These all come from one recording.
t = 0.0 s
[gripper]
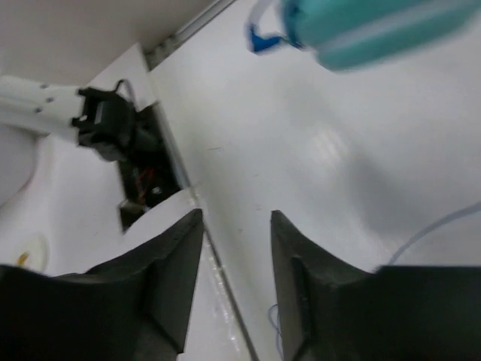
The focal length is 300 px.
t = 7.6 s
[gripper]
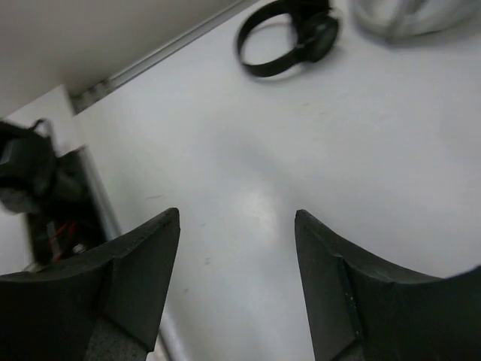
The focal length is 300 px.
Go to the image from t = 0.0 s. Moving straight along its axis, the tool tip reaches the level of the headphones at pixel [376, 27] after 2.5 centimeters.
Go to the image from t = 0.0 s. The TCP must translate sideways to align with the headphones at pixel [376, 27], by 5.1 centimeters right.
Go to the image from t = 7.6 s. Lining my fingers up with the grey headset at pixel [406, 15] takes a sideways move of 22.8 centimeters right.
